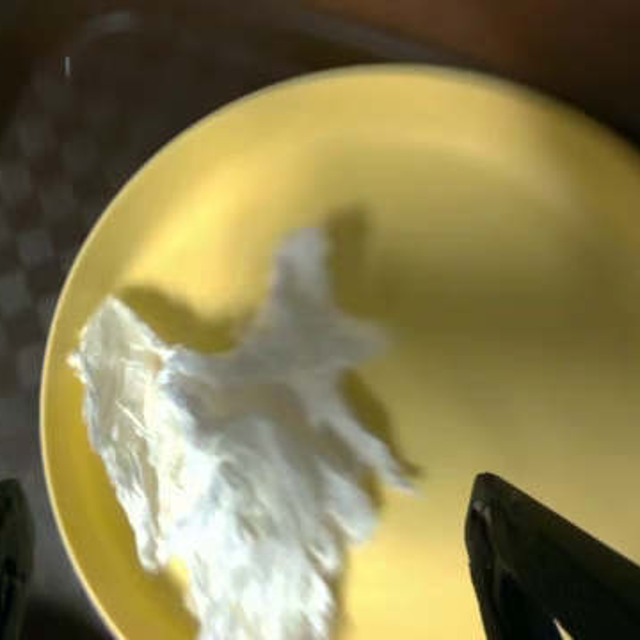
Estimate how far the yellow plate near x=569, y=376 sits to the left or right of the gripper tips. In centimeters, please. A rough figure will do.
Just about 9 cm right.
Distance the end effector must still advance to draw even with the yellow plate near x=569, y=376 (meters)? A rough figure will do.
Estimated 0.06 m.
